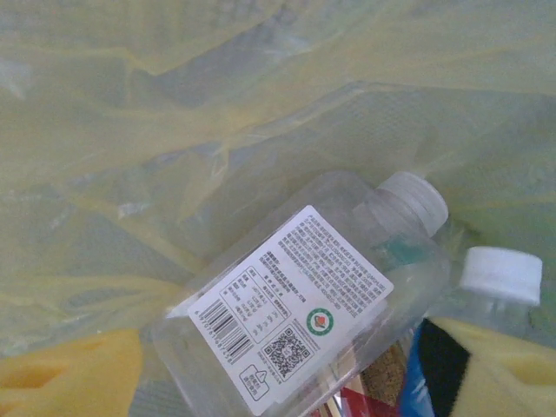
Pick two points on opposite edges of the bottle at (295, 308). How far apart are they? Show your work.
Physical span: about 16.3 cm
Endpoints: (186, 401), (435, 190)
Apparent span = sqrt((435 - 186)^2 + (401 - 190)^2) = 326 px
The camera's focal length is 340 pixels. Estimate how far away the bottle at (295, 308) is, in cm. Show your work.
Depth = focal length * physical span / apparent span = 340 * 16.3 / 326 = 17.0 cm
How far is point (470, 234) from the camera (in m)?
0.24
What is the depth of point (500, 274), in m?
0.17
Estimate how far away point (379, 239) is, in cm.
16.6
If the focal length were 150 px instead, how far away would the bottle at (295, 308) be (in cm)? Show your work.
Depth = focal length * physical span / apparent span = 150 * 16.3 / 326 = 7.5 cm
